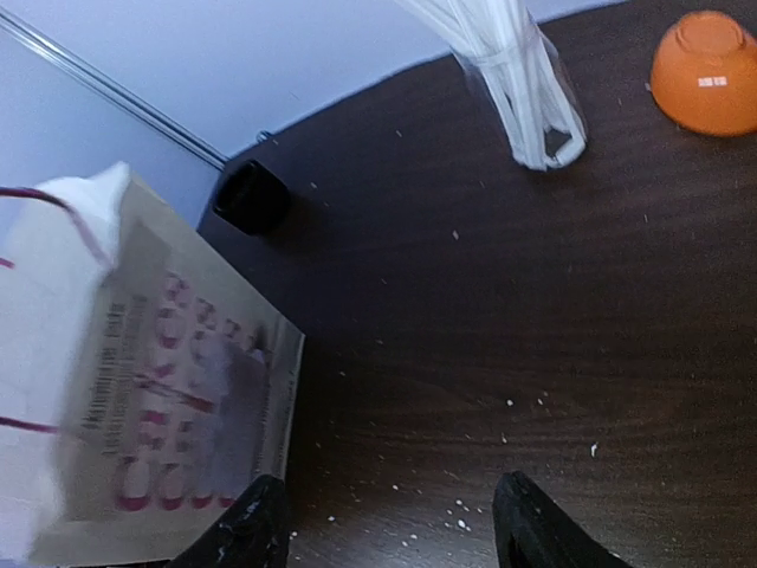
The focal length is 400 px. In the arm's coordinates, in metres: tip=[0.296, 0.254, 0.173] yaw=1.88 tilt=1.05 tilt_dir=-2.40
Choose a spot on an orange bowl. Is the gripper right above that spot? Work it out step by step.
Orange bowl: at (687, 58)
Spot straight below the gripper: (556, 474)
Gap right in the image ≈ 0.185 m
Gap up in the image ≈ 0.244 m
Image right, in the arm's axes = (cos(yaw), sin(yaw)) = (cos(1.88), sin(1.88)) = (-0.304, 0.953)
Image up, in the arm's axes = (-sin(yaw), cos(yaw)) = (-0.953, -0.304)
Move = gap right × image right + gap up × image up = 0.185 × (-0.304, 0.953) + 0.244 × (-0.953, -0.304) = (-0.289, 0.102) m
New position = tip + move = (0.296, 0.254) + (-0.289, 0.102) = (0.007, 0.356) m
Length of the move = √((-0.289)² + 0.102²) = 0.306 m
Lined up (within 0.02 m)? 0.306 ≥ 0.02, so no
